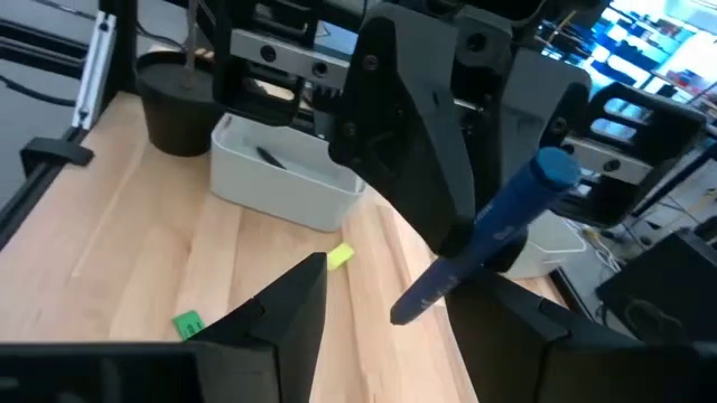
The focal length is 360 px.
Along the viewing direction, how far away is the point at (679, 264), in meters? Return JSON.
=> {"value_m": 1.914}
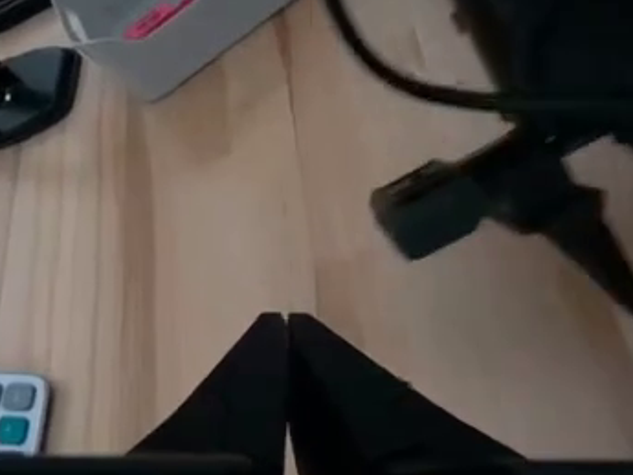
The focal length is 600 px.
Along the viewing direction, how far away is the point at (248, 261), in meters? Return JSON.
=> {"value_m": 0.375}
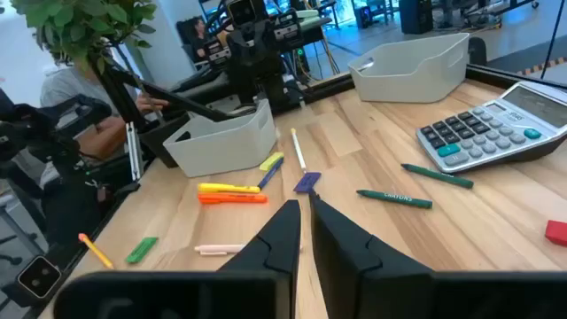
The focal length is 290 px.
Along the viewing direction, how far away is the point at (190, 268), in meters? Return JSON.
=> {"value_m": 0.345}
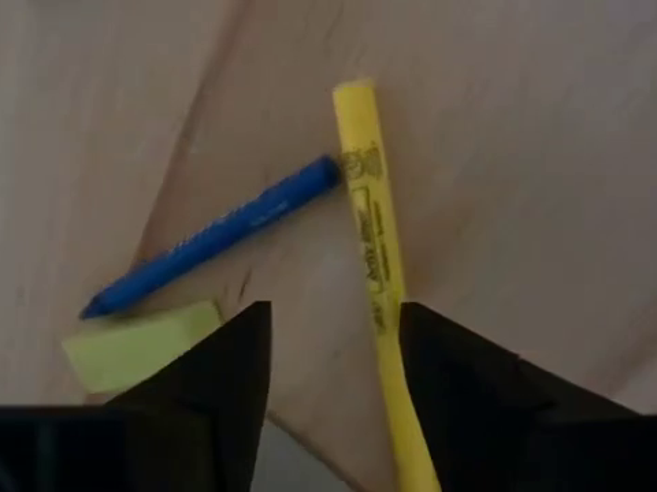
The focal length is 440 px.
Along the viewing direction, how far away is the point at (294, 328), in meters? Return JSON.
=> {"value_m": 0.129}
